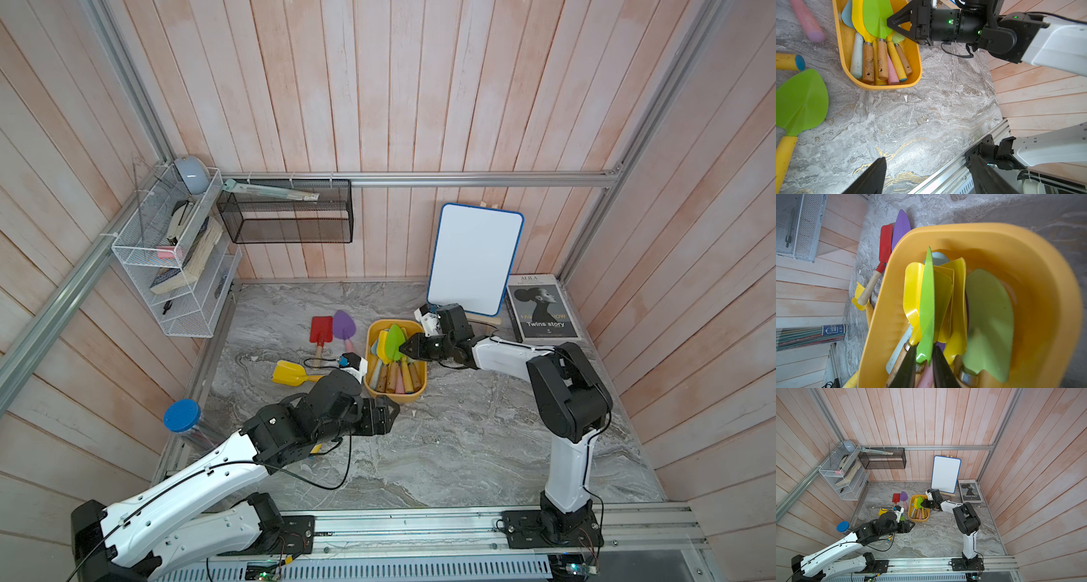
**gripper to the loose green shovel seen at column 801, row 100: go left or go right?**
Left.

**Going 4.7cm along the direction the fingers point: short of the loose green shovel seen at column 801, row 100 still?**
Yes.

